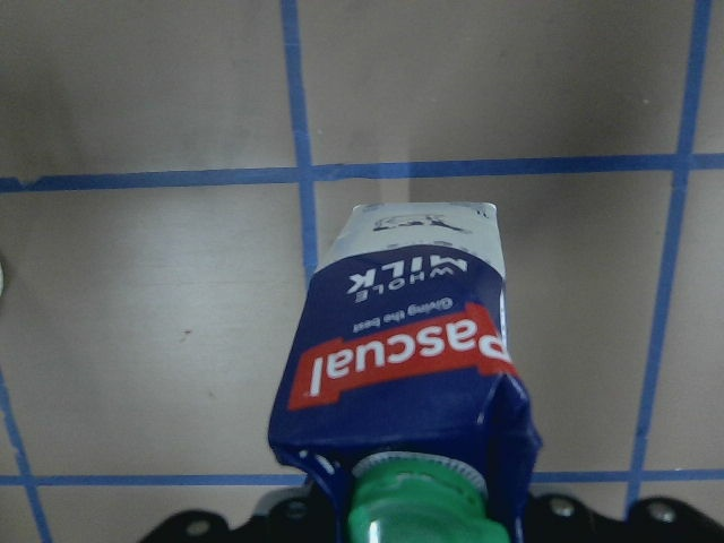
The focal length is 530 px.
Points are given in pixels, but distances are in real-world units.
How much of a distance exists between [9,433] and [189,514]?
0.39 metres

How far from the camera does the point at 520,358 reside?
0.37 metres

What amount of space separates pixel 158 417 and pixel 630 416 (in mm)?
350

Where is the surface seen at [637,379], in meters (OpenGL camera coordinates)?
(0.194, -0.077, -0.373)

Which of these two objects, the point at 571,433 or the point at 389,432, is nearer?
the point at 389,432

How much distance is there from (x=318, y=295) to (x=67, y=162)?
261mm

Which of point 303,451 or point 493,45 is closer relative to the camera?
point 303,451

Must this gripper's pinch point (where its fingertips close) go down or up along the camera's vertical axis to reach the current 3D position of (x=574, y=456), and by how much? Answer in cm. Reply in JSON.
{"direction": "down", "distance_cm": 8.1}

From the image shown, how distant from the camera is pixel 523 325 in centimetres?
36.3

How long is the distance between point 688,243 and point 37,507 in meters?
0.53

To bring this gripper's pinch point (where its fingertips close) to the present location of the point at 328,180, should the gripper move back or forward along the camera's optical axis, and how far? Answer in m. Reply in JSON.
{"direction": "forward", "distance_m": 0.175}

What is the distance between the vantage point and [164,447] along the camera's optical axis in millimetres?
406

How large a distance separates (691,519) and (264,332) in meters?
0.30

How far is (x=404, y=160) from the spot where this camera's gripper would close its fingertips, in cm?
21.2

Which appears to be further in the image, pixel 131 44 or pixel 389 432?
pixel 131 44

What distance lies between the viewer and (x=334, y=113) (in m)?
0.32

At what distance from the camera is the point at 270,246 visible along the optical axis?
350 millimetres

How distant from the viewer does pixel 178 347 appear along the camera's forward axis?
37.8 centimetres

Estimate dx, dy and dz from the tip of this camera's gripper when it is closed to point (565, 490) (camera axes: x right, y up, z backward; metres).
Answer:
(0.143, -0.111, -0.246)

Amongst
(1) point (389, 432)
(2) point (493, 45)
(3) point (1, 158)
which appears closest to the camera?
(1) point (389, 432)

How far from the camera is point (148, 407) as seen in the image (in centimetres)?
39.5

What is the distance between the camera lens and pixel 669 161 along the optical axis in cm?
32.4

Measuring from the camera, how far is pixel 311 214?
1.124 ft

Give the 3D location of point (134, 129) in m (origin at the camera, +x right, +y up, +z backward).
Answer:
(-0.144, 0.089, -0.329)

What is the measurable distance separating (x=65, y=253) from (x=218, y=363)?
12.8 centimetres

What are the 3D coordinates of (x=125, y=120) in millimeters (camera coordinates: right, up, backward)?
(-149, 94, -327)

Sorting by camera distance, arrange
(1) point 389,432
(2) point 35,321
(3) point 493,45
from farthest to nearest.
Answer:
(2) point 35,321
(3) point 493,45
(1) point 389,432
